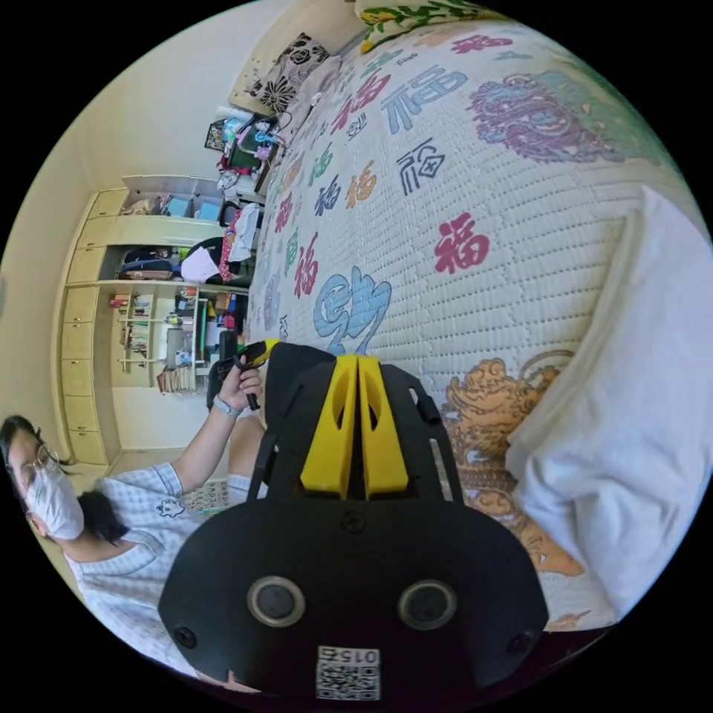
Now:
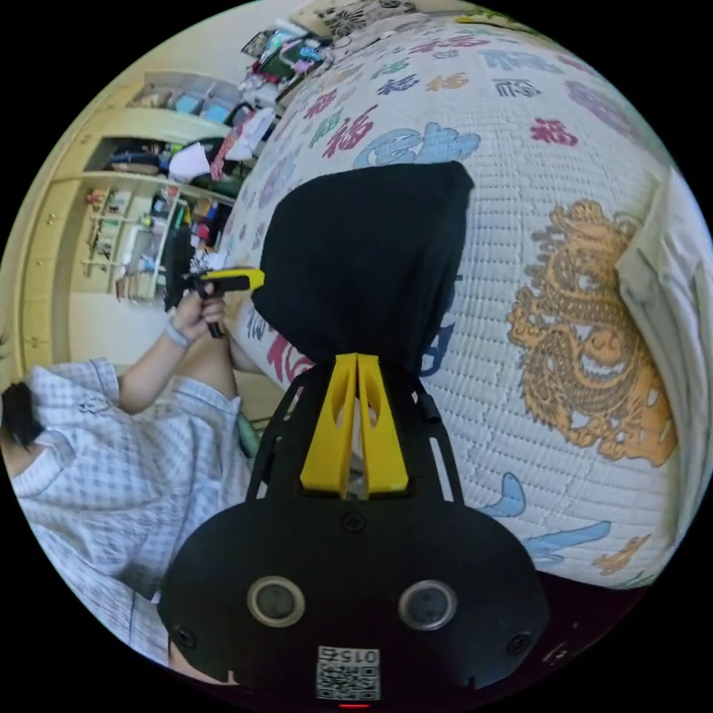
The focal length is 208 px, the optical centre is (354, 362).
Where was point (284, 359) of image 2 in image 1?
hidden
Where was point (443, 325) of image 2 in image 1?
hidden
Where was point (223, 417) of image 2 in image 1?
hidden
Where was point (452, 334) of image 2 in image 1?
hidden
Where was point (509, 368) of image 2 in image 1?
hidden
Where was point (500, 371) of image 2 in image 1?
hidden
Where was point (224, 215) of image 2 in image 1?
[244, 305]
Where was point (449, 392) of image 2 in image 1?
hidden
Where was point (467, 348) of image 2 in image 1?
hidden
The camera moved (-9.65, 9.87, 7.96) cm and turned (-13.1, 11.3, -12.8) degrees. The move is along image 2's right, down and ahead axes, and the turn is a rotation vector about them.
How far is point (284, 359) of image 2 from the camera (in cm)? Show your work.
Same point in image 1: hidden, so can't triangulate
Depth ≈ 29.4 cm
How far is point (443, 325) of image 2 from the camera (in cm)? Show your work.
Same point in image 1: hidden, so can't triangulate
Depth ≈ 14.4 cm
